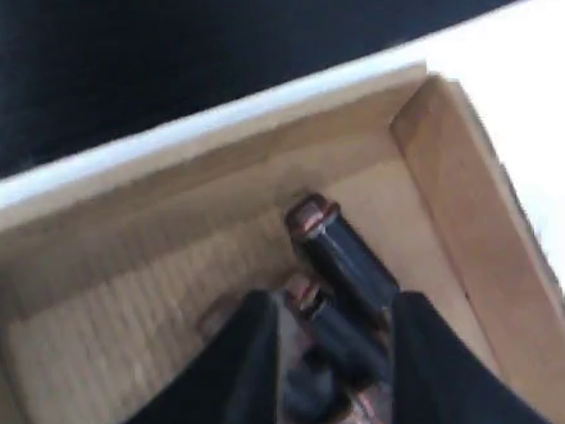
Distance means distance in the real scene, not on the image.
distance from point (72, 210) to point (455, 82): 12.4 centimetres
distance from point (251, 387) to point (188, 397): 0.9 centimetres
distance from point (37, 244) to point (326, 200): 8.8 centimetres
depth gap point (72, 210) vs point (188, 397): 9.0 centimetres
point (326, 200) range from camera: 21.1 centimetres
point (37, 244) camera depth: 18.7 centimetres
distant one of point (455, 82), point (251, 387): point (455, 82)
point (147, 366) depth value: 20.4 centimetres
